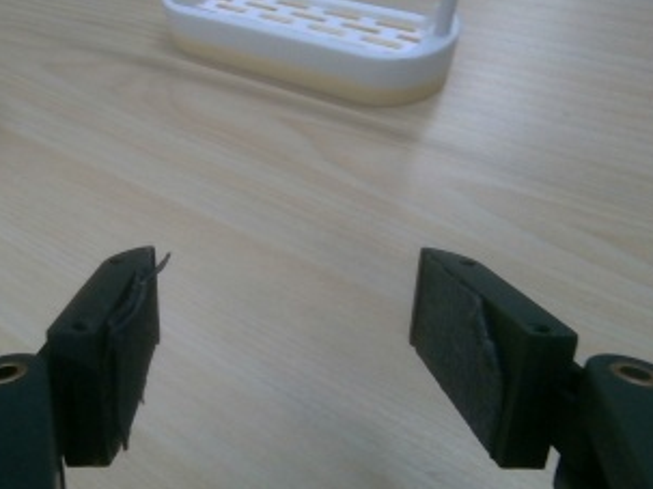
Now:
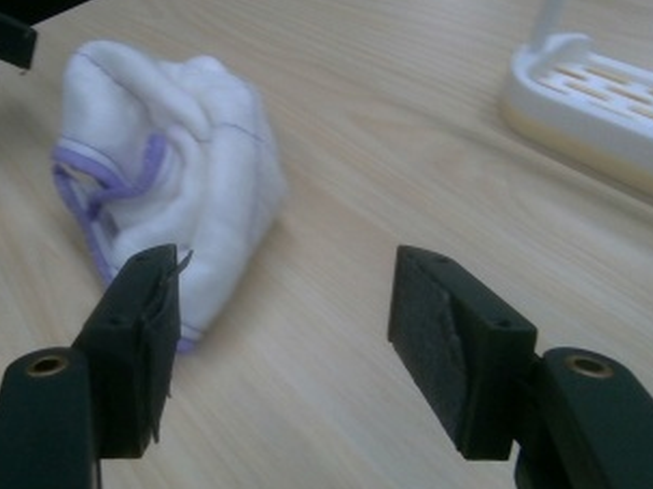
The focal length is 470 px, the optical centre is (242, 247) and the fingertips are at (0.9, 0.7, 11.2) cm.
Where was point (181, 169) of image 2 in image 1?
out of view
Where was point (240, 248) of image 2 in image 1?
out of view
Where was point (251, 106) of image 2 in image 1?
out of view
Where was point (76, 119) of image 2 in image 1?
out of view
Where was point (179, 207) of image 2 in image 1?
out of view
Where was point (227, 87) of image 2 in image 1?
out of view
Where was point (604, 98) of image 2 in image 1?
[242, 10]
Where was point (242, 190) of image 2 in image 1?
out of view
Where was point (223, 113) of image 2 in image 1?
out of view
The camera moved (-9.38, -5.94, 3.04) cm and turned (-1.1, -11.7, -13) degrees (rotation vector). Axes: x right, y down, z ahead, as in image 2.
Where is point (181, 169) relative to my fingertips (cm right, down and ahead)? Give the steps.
In image 1: out of view, so can't triangulate
Depth by eye ≈ 18.3 cm
Right of the camera = (x - centre x) × depth / focal length = (181 - 242) × 18.3 / 470 = -2.4 cm
Down from the camera = (y - centre y) × depth / focal length = (169 - 247) × 18.3 / 470 = -3.0 cm
Offset = (right, down, depth) - fingertips = (-2.4, -3.0, 18.3) - (0.9, 0.7, 11.2) = (-3.3, -3.7, 7.1) cm
Is that point where the fingertips would close? no
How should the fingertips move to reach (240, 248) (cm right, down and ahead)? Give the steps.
In image 1: out of view, so can't triangulate
Depth by eye ≈ 18.0 cm
Right of the camera = (x - centre x) × depth / focal length = (240 - 242) × 18.0 / 470 = -0.1 cm
Down from the camera = (y - centre y) × depth / focal length = (248 - 247) × 18.0 / 470 = 0.0 cm
Offset = (right, down, depth) - fingertips = (-0.1, 0.0, 18.0) - (0.9, 0.7, 11.2) = (-1.0, -0.7, 6.8) cm
Is that point where the fingertips would close? no
